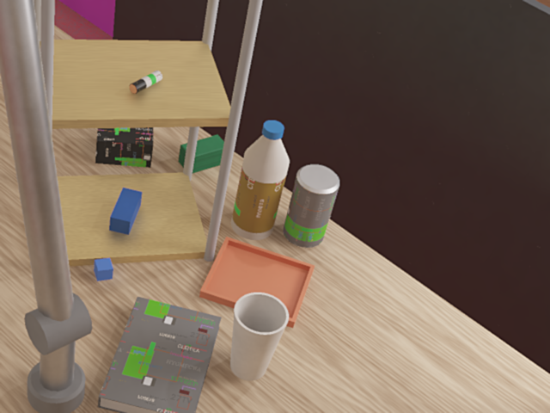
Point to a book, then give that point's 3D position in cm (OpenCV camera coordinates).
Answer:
(160, 360), at (-15.0, 20.0, 120.1)

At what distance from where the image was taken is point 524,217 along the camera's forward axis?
5.231 ft

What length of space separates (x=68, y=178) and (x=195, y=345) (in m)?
0.380

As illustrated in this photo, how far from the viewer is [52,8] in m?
1.031

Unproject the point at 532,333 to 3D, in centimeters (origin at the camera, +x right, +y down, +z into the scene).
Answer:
(47.4, 23.3, 169.3)

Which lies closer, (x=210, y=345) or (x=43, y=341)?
(x=43, y=341)

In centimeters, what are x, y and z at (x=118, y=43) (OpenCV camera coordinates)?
(-22.1, -22.9, 129.4)

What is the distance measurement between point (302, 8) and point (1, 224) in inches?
27.83

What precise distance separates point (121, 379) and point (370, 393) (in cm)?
33.7

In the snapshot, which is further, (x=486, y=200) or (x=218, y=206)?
(x=486, y=200)

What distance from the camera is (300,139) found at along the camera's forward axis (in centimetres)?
187.7

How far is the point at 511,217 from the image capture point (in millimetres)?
1612

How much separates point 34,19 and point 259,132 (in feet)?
3.557

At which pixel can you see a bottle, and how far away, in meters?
(260, 184), 1.357 meters

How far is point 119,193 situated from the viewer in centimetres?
143.7

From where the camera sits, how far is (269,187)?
136.2 centimetres

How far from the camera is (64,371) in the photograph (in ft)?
3.617

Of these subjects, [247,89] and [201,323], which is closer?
[201,323]

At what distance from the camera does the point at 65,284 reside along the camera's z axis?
3.377ft
